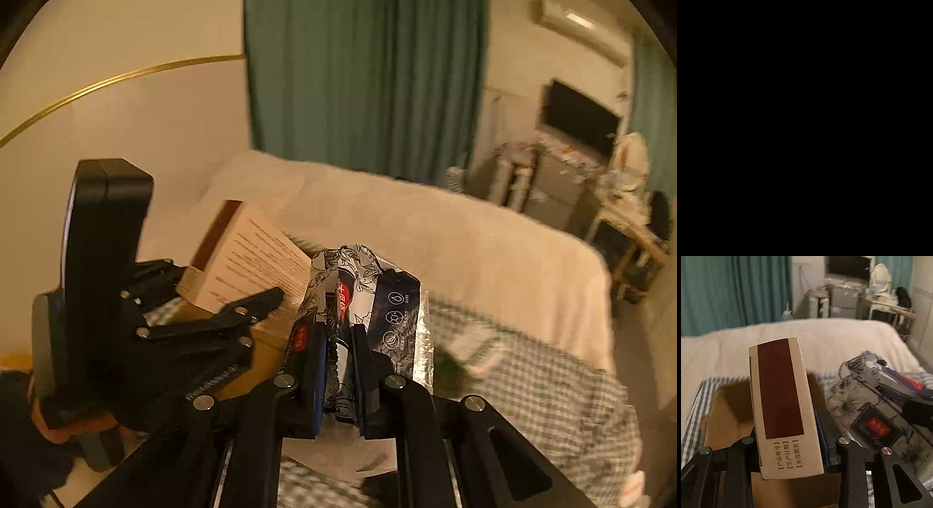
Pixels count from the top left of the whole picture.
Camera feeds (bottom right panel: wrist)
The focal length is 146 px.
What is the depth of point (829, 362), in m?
0.503
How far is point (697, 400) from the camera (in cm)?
37.4
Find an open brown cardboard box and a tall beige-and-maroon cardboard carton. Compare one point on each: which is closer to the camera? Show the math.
Open brown cardboard box: at (725, 423), depth ≈ 25.6 cm
Tall beige-and-maroon cardboard carton: at (780, 404), depth ≈ 7.1 cm
Depths: 7.1 < 25.6
Closer: tall beige-and-maroon cardboard carton
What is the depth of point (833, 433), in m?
0.082
